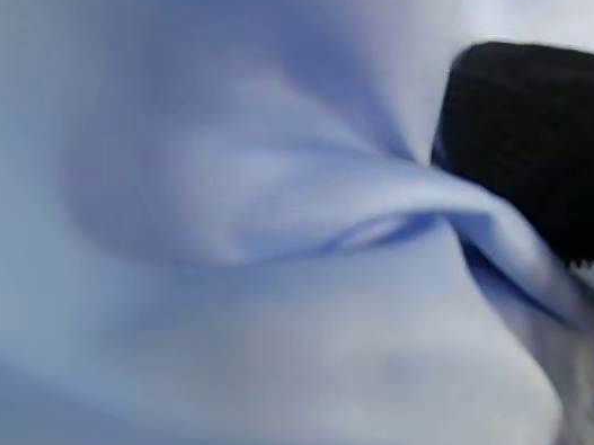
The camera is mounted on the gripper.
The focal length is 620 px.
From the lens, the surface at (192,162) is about 0.09 metres away.
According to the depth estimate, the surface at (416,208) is 0.08 metres from the camera.
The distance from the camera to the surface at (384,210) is 0.08 metres.
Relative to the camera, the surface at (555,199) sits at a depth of 0.07 metres.
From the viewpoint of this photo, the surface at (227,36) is 0.09 metres away.
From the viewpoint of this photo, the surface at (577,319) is 0.08 metres away.
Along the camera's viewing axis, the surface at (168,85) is 0.09 metres out.
